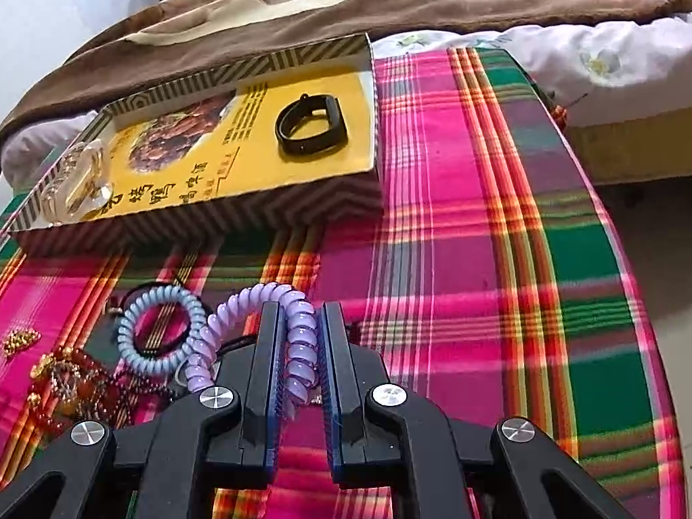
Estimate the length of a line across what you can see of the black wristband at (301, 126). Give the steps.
Actual span ≈ 5.4 cm
Edges: (276, 134), (341, 114)
Span in the image = √((341 − 276)² + (134 − 114)²) = 68 px
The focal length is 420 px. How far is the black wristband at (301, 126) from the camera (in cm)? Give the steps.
Depth = focal length × actual span ÷ span in the image = 420 × 5.4 ÷ 68 = 33.4 cm
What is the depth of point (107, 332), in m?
0.237
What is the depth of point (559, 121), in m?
0.402
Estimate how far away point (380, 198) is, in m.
0.235
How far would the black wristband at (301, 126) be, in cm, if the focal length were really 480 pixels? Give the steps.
Depth = focal length × actual span ÷ span in the image = 480 × 5.4 ÷ 68 = 38.1 cm
